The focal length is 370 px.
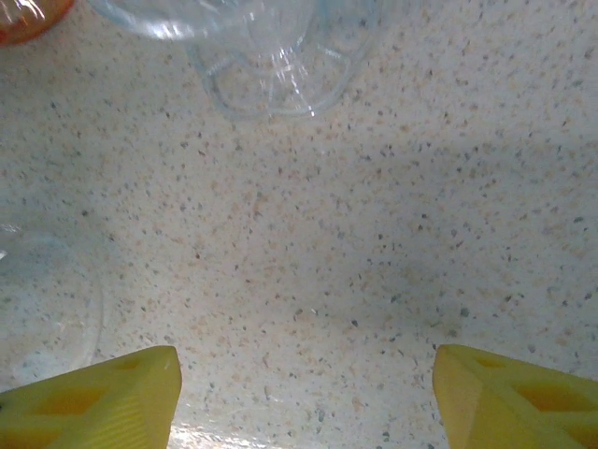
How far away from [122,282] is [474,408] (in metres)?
0.178

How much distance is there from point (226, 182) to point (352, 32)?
0.323 feet

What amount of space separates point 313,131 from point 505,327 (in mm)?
122

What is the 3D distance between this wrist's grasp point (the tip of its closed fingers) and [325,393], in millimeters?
80

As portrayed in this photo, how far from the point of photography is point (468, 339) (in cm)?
15.2

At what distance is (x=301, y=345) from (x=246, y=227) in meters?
0.062

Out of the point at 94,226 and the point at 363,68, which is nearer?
the point at 363,68

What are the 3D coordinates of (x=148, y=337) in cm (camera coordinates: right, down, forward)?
(-7.8, 5.6, 18.7)

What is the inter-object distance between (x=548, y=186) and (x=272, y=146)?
12.5 centimetres

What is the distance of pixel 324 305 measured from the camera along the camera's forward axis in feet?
0.551

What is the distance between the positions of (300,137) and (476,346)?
123 millimetres

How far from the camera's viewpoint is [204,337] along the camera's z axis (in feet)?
0.590

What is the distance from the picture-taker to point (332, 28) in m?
0.184

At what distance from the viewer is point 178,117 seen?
20.0 centimetres

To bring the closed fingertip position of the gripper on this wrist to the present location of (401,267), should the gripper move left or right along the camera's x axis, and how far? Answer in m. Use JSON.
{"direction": "right", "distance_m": 0.043}

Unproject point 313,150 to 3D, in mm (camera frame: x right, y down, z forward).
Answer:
(6, -38, 179)

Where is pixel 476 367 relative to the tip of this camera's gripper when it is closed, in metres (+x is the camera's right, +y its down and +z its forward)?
(0.035, -0.006, -0.018)

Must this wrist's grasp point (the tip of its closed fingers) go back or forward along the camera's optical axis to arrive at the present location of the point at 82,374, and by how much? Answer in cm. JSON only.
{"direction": "back", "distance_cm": 1.8}

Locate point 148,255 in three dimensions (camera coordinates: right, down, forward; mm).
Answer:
(-81, 15, 193)

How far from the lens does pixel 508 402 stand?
0.062 m

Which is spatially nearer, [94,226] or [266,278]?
[266,278]

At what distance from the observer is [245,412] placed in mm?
170

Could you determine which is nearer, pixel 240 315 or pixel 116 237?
pixel 240 315

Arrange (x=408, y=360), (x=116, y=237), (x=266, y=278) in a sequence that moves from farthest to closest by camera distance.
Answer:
(x=116, y=237), (x=266, y=278), (x=408, y=360)

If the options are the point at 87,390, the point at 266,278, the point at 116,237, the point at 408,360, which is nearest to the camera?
the point at 87,390

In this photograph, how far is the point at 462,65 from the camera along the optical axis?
16.7cm

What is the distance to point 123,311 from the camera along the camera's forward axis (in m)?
0.192
